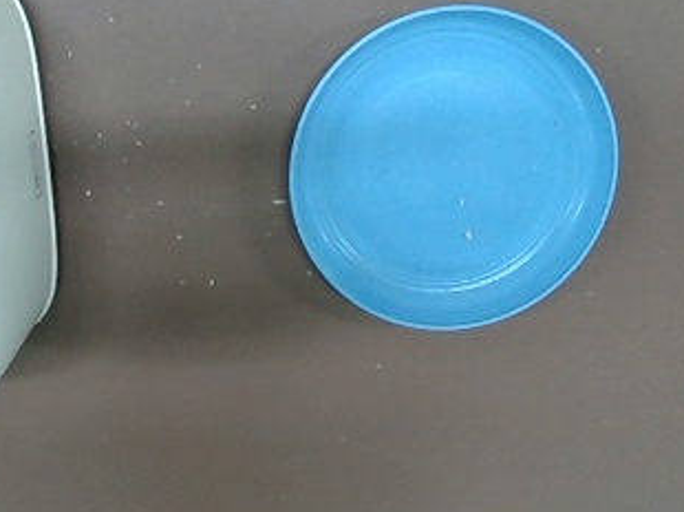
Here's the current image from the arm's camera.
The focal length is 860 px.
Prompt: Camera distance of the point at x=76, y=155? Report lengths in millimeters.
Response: It's roughly 508 millimeters from the lens.

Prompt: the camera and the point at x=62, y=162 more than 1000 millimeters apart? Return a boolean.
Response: false

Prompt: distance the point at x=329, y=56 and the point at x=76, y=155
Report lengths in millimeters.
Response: My estimate is 165 millimeters.

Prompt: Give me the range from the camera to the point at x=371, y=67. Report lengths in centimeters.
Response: 50.5 centimeters or so.

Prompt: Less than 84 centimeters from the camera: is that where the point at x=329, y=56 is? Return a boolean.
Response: true

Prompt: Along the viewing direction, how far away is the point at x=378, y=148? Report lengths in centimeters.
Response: Roughly 52.5 centimeters from the viewpoint.

